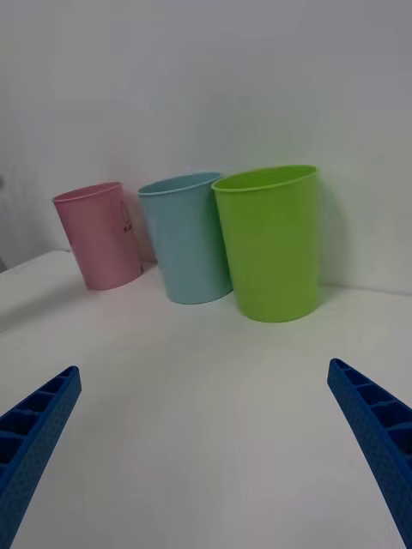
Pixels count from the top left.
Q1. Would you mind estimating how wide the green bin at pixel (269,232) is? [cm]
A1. 13.6 cm

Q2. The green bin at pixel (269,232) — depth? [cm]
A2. 46.1 cm

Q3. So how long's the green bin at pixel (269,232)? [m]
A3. 0.248 m

